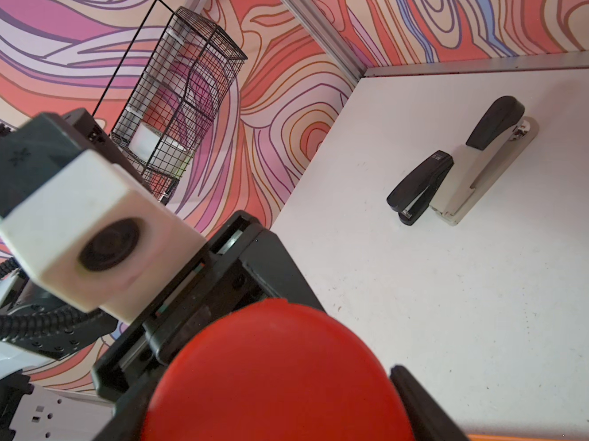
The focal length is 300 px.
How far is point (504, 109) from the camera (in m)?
0.35
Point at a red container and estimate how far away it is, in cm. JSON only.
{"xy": [268, 395], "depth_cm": 7.5}
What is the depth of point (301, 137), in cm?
76.7
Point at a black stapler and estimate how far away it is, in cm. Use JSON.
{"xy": [420, 186], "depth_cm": 41.2}
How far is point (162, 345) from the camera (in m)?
0.13
